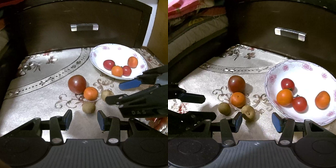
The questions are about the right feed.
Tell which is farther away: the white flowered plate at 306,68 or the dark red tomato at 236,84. Of the white flowered plate at 306,68 and the dark red tomato at 236,84, the camera is farther from the white flowered plate.
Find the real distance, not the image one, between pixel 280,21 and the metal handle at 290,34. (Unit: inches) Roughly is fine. Measured point to point, pixel 280,21 and the metal handle at 290,34 are 2 in apart.
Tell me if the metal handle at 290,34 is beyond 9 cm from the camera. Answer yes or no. yes
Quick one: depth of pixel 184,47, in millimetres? From the viewpoint of this photo, pixel 184,47 is 260 mm away.
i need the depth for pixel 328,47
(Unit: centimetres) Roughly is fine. The depth of pixel 328,47 is 18 cm.
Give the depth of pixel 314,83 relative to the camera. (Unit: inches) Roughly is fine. The z-distance from the camera to pixel 314,83 is 8 in.
